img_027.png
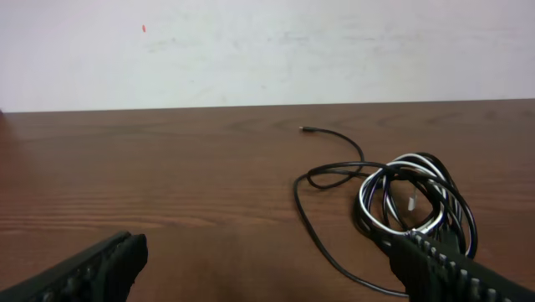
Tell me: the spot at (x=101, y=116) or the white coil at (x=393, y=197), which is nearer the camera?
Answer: the white coil at (x=393, y=197)
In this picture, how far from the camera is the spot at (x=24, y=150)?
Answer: 46.3 centimetres
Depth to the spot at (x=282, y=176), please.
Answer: 39.5 centimetres
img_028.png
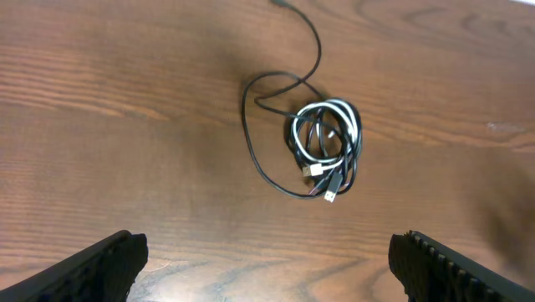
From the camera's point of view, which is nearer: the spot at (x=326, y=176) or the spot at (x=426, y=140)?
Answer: the spot at (x=326, y=176)
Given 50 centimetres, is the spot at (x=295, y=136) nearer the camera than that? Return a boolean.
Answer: true
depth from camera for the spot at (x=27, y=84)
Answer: 34.2 centimetres
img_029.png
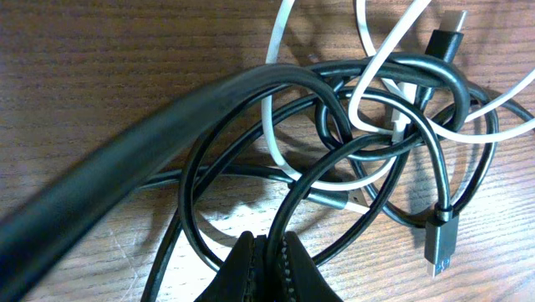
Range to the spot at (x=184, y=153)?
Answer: 9.5 centimetres
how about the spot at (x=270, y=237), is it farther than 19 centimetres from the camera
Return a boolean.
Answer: false
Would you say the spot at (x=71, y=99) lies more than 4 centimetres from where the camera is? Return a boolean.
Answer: true
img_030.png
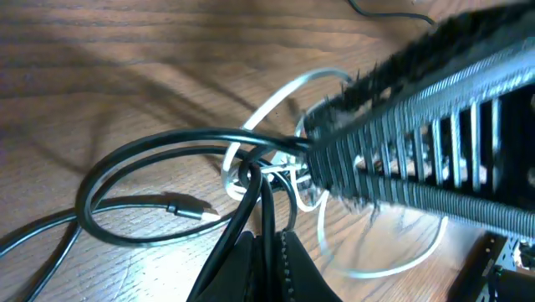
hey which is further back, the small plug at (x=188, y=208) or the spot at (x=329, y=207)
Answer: the spot at (x=329, y=207)
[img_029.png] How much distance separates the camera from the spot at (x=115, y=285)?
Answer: 10.1 centimetres
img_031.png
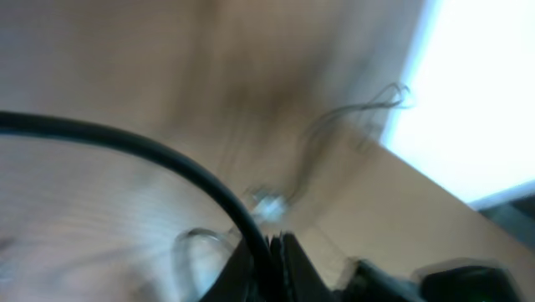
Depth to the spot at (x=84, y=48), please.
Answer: 12.9 centimetres
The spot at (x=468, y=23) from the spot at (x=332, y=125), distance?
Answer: 27.8 centimetres
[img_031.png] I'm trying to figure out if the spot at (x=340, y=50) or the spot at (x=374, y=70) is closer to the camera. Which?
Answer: the spot at (x=340, y=50)
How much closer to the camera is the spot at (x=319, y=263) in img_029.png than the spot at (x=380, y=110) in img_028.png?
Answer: 32.5 centimetres
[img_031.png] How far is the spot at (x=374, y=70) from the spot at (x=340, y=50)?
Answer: 15.0 centimetres
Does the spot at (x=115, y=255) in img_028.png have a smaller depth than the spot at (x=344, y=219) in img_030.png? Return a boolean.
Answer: true
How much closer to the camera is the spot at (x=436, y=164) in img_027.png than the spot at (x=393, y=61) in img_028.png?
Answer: 19.9 centimetres
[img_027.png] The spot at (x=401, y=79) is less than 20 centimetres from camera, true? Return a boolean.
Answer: false
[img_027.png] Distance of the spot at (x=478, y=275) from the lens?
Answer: 6.6 centimetres
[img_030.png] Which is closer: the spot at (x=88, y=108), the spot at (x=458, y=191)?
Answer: the spot at (x=458, y=191)
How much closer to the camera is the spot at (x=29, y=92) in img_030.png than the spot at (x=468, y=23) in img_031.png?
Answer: 29.9 centimetres
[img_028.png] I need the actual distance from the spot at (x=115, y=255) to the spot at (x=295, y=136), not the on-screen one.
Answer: 31.6 centimetres
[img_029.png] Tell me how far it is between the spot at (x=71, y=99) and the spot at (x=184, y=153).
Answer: 3.6 centimetres
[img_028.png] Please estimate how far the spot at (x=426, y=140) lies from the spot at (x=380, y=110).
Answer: 9.7 centimetres
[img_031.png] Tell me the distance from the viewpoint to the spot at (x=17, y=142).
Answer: 13.5 centimetres
